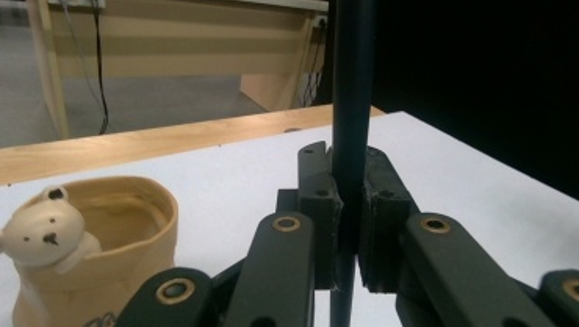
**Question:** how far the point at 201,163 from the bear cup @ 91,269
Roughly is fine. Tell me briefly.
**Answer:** Estimated: 224 millimetres.

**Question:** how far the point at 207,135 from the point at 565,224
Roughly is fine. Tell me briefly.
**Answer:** Estimated: 475 millimetres.

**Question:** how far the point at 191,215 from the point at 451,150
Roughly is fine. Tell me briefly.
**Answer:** Estimated: 417 millimetres.

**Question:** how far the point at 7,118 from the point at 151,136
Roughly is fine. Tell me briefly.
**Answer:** Estimated: 1719 millimetres.

